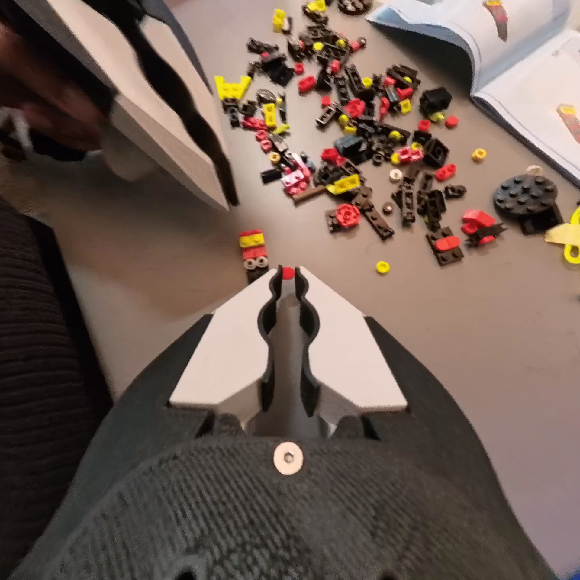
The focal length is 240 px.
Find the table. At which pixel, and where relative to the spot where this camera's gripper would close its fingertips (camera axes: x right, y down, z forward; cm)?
(439, 345), offset (9.5, 5.0, 0.2)

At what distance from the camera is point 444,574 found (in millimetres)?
37

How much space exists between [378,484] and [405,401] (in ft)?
0.079

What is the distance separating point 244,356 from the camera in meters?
0.077

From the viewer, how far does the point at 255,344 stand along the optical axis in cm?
8.2

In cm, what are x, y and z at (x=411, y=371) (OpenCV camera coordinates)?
(3.7, 2.4, 7.3)

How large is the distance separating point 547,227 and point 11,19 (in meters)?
0.288

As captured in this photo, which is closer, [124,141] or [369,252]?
[124,141]

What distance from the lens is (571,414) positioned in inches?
5.55

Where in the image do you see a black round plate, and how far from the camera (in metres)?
(524, 194), 0.166 metres

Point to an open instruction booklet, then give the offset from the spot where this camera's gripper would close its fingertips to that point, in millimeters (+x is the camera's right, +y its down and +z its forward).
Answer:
(518, 78), offset (179, -151, 38)

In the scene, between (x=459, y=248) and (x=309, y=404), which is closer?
(x=309, y=404)

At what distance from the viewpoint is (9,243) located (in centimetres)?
14.8

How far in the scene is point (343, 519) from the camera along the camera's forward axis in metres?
0.042

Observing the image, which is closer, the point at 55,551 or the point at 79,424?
the point at 55,551

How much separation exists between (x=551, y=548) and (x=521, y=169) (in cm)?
23.2

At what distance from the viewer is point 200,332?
86 mm

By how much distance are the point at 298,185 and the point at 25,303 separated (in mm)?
186

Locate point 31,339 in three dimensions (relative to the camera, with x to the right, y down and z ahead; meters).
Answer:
(-0.142, 0.027, 0.134)

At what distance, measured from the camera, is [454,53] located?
206mm
